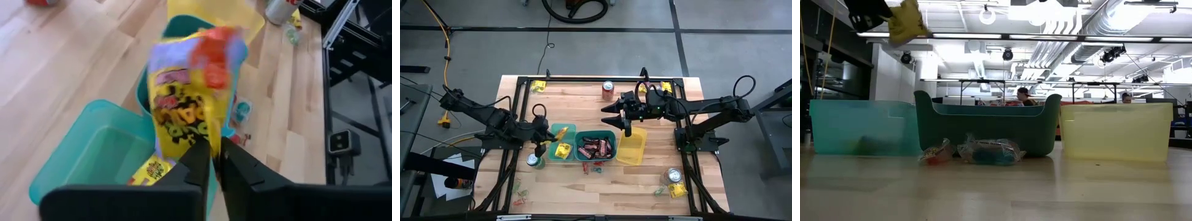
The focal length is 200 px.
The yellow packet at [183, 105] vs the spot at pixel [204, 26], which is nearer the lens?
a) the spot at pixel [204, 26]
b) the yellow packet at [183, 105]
b
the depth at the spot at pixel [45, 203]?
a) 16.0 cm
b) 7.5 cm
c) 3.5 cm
c
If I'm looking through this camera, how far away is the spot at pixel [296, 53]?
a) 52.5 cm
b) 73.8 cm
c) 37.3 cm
a
